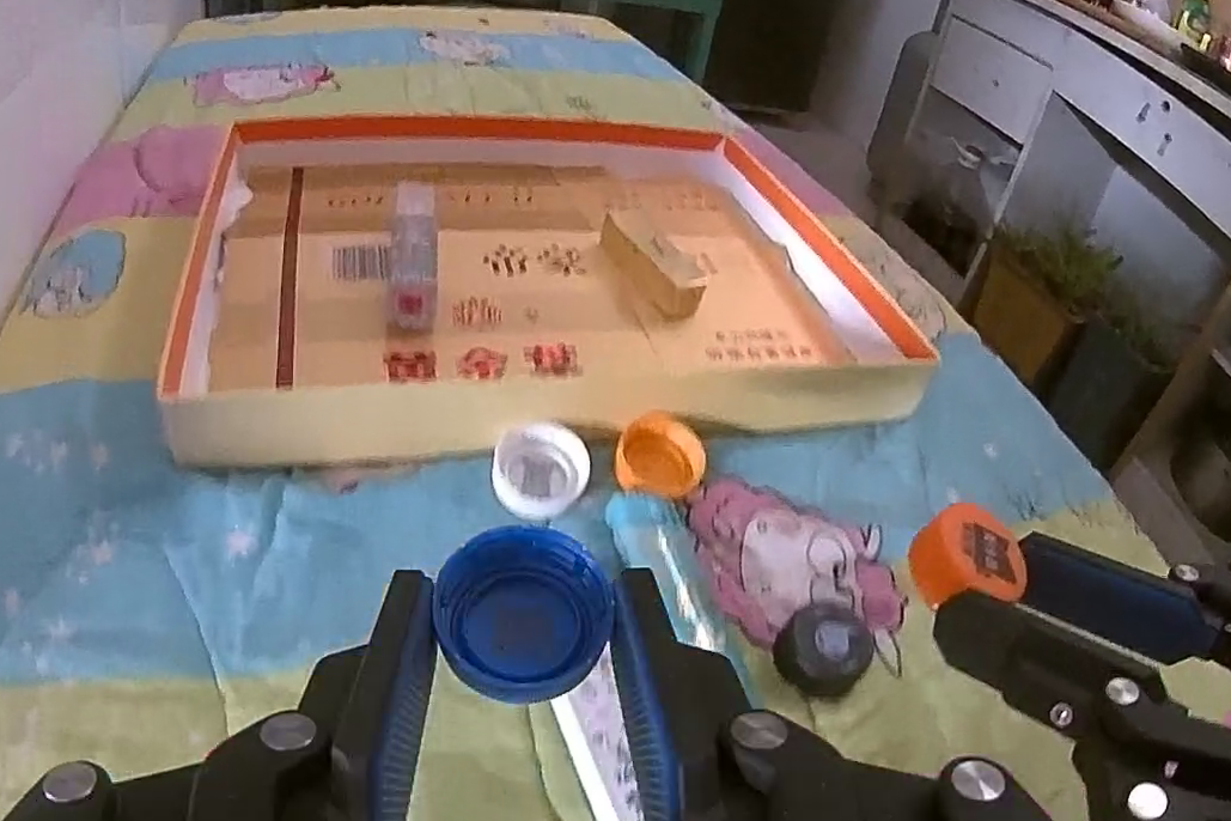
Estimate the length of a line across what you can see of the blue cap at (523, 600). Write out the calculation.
Physical size ≈ 3.1 cm
Edges: (523, 524), (523, 705)
Size in pixels = 705 − 524 = 181 px
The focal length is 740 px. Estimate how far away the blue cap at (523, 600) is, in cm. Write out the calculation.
Distance from the camera = focal length × physical size ÷ size in pixels = 740 × 3.1 ÷ 181 = 12.7 cm
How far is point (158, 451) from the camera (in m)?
0.225
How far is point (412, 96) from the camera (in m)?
0.505
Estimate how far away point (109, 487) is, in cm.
21.2
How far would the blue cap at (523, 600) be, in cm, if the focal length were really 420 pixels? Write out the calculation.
Distance from the camera = focal length × physical size ÷ size in pixels = 420 × 3.1 ÷ 181 = 7.2 cm
